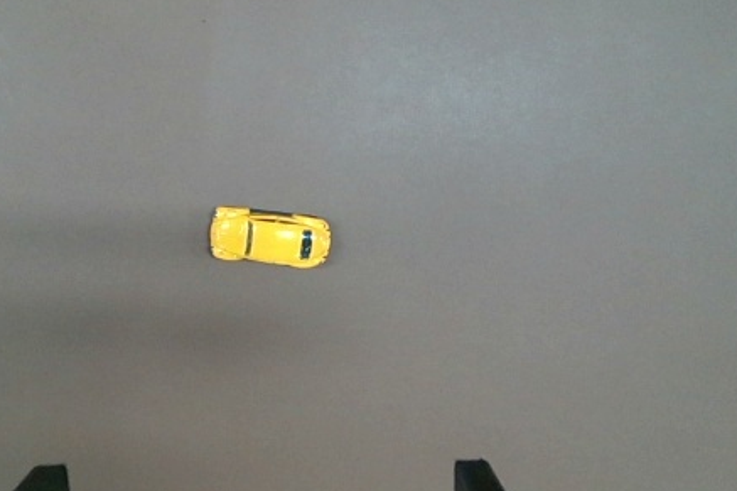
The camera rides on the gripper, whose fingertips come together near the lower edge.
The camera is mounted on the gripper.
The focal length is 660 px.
[request] How far ahead, along the approach direction, is the car from the gripper fingers, in cm? Round it. Digits only.
[reply] 39
[request] From the gripper's perspective, how far above or below its aim is the car, in cm? Round it.
[reply] up: 1
